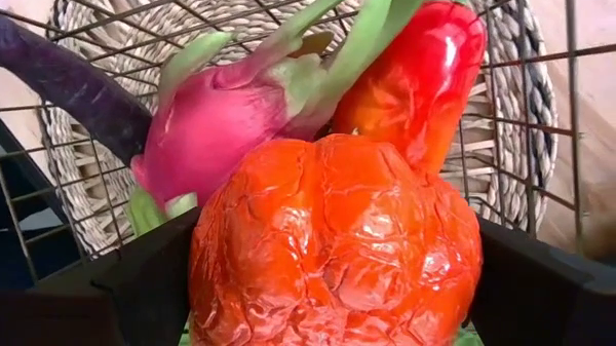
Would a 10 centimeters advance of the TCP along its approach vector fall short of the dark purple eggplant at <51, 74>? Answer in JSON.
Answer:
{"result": false}
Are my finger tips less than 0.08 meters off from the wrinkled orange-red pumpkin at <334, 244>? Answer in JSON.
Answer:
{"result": true}
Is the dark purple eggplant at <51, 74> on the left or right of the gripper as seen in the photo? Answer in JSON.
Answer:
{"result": "left"}
